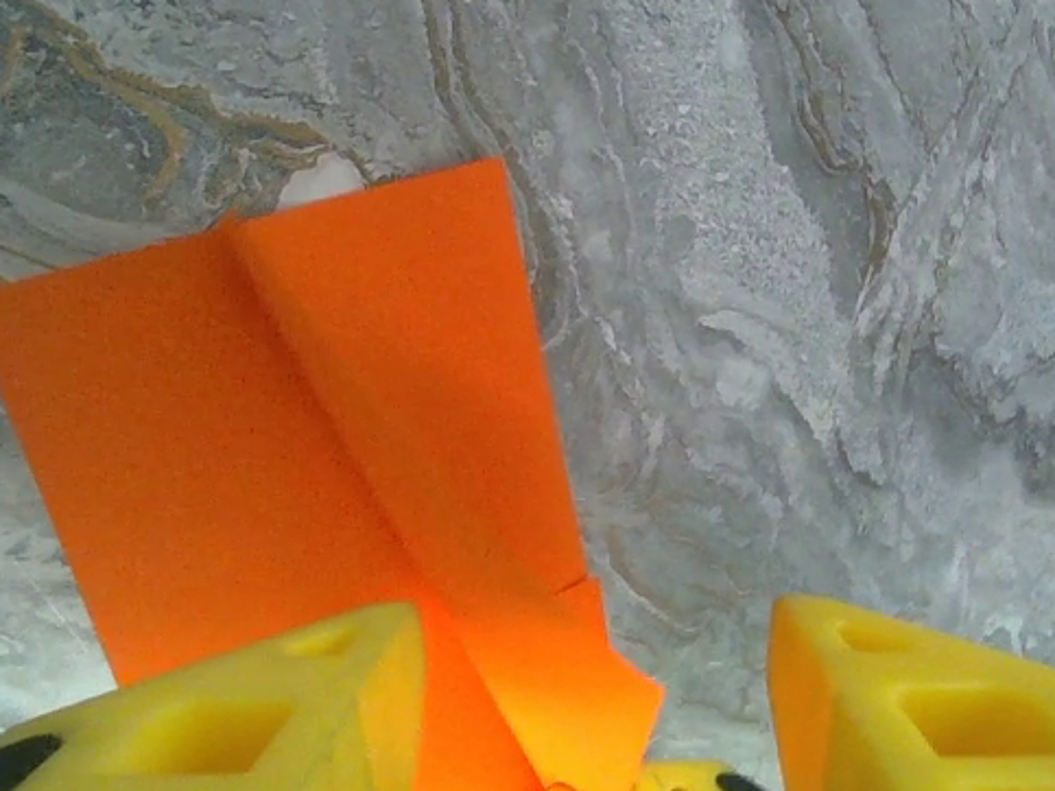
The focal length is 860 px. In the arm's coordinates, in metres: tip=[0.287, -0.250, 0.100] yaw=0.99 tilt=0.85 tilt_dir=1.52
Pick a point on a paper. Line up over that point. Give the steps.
Paper: pixel (306, 431)
Where the gripper would land: (271, 501)
Error right in the picture: about 0.007 m
Error up in the picture: about 0.012 m
Picture right, in the arm's axes = (cos(yaw), sin(yaw)) = (cos(0.99), sin(0.99)) = (0.549, 0.836)
Picture up, in the arm's axes = (-sin(yaw), cos(yaw)) = (-0.836, 0.549)
Move = error right * picture right + error up * picture up = 0.007 * (0.549, 0.836) + 0.012 * (-0.836, 0.549) = (-0.006, 0.012) m
Target = tip + move = (0.287, -0.250) + (-0.006, 0.012) = (0.281, -0.238) m
Length of the move = sqrt((-0.006)^2 + 0.012^2) = 0.013 m
Already lined up (within 0.02 m)? 0.013 < 0.02, so yes
